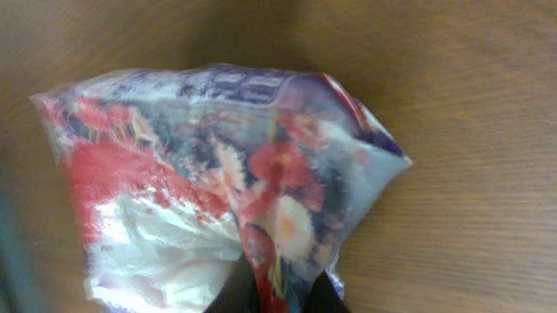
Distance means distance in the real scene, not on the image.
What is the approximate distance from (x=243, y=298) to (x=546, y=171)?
93 mm

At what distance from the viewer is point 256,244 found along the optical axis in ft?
0.267

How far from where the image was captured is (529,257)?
8.8cm

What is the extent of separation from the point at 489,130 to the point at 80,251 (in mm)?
373

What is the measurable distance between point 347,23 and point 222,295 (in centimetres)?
9.8

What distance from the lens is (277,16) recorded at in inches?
4.68

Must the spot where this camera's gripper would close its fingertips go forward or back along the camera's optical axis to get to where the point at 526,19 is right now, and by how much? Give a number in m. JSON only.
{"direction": "back", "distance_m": 0.017}

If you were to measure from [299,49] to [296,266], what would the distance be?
0.085m

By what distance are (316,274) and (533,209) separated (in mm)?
71

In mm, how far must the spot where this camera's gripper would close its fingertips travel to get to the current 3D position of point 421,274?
59

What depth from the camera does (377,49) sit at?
0.100 metres

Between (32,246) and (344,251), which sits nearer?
(344,251)

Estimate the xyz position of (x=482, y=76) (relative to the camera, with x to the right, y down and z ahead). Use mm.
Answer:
(63, -24, 86)

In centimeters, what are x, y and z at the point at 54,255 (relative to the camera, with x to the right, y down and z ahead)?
(-28.5, 12.8, 36.0)

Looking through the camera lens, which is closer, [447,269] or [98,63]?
[447,269]

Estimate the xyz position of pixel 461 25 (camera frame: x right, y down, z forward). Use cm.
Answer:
(5.7, -4.0, 8.6)

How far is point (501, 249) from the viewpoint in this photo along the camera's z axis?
92 mm

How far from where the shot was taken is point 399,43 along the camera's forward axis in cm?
9.6

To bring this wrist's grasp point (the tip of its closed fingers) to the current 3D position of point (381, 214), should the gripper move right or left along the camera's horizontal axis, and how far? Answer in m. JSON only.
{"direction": "right", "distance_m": 0.042}

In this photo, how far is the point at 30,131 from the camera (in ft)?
1.041

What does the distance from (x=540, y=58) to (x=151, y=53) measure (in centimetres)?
17.8

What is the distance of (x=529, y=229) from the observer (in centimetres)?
8.7

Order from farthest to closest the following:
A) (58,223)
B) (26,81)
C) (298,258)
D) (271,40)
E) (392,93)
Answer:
1. (58,223)
2. (26,81)
3. (271,40)
4. (392,93)
5. (298,258)

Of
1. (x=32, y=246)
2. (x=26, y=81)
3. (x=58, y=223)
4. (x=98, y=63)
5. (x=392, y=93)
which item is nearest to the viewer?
(x=392, y=93)

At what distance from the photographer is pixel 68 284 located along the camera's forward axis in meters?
0.353

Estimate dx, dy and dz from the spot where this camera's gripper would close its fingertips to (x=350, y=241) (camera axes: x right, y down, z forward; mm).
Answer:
(32, 2, 27)

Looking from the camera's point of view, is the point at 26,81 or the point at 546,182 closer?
the point at 546,182
